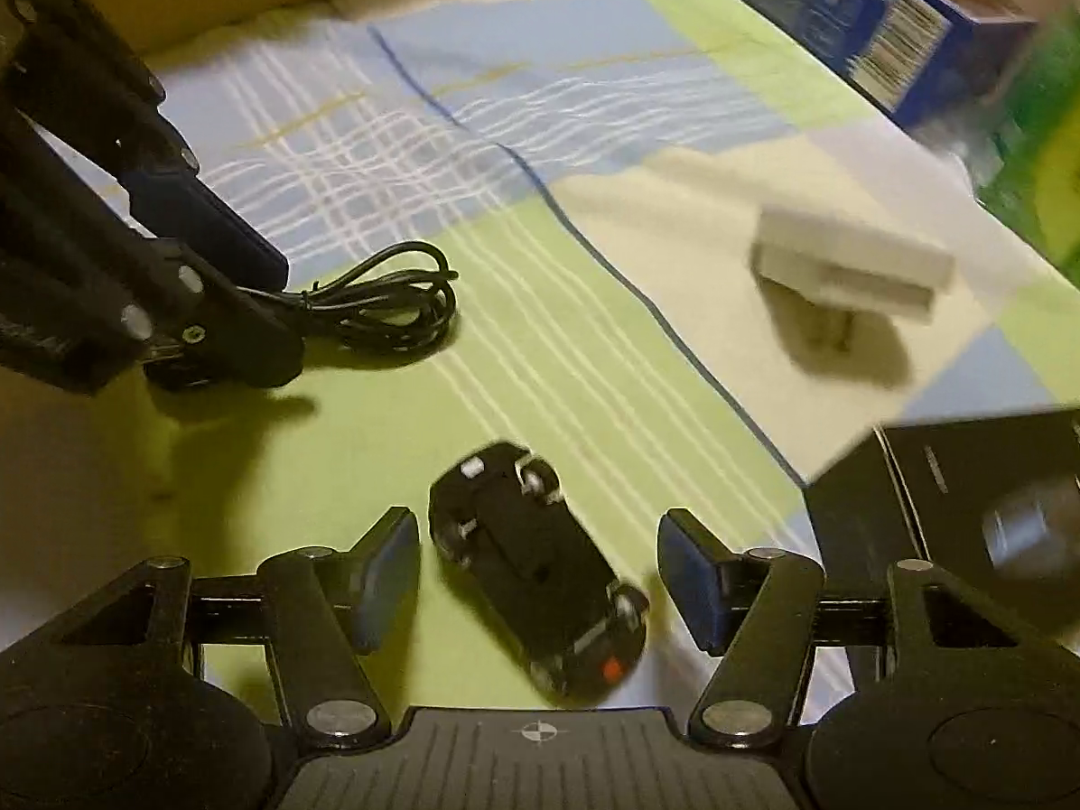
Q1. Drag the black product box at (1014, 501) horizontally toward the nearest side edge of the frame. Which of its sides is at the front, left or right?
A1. right

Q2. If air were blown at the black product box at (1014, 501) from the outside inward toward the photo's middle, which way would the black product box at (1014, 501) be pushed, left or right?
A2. left

